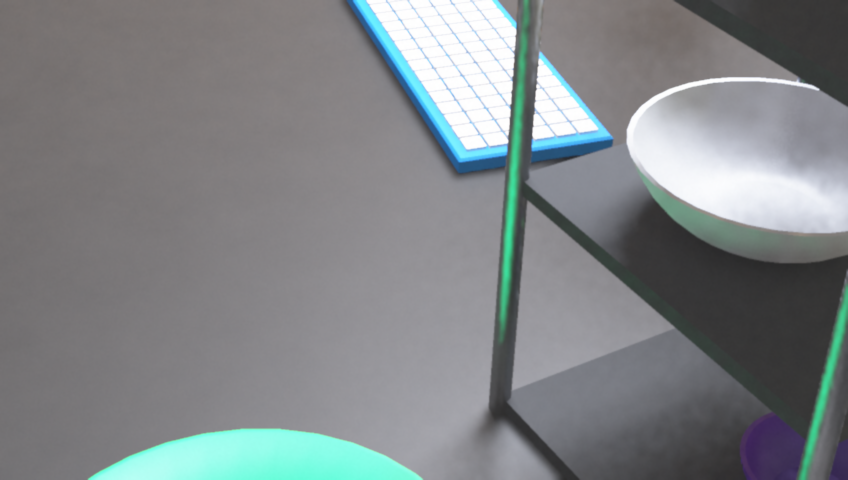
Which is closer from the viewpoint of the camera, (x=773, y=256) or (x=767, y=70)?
(x=773, y=256)

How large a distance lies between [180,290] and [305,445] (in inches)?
7.79

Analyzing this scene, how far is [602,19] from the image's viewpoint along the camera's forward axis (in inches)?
52.44

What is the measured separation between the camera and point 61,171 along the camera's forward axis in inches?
42.89

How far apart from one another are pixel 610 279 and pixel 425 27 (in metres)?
0.38

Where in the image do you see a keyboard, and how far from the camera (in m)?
(474,80), 1.192 m

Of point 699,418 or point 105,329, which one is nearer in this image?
point 699,418

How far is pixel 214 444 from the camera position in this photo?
819mm

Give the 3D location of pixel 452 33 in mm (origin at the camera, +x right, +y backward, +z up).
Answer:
(25, -1269, 184)

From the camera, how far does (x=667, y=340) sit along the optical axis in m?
0.93

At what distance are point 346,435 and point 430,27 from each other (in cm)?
51.8

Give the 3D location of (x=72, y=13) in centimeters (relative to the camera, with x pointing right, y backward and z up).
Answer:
(-32.4, -131.1, 20.9)

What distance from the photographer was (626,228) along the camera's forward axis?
74.6 centimetres

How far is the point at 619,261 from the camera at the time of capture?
0.72 metres

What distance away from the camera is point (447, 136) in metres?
1.12

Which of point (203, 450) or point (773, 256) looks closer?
point (773, 256)

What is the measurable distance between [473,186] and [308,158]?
0.437ft

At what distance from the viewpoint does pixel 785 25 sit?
587 mm
